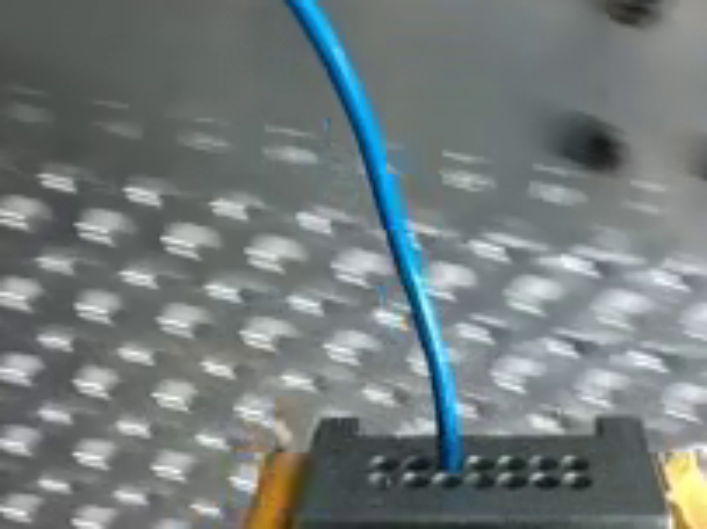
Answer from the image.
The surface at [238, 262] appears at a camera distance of 243 millimeters.
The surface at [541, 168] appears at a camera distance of 221 millimeters.
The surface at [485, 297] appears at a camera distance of 233 millimeters.
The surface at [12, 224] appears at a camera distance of 252 millimeters.
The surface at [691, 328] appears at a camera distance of 225 millimeters.
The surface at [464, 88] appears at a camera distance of 220 millimeters.
